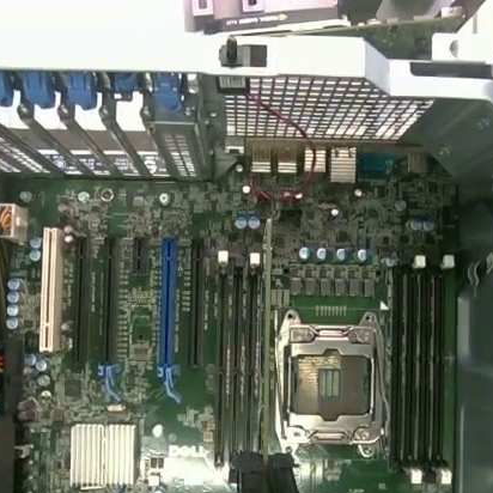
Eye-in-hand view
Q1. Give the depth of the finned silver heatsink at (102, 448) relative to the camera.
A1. Around 32.6 cm

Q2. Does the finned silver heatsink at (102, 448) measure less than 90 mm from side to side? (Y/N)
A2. Y

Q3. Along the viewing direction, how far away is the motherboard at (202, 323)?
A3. Around 33.5 cm

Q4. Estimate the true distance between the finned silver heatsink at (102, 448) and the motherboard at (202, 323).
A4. Around 11.1 cm

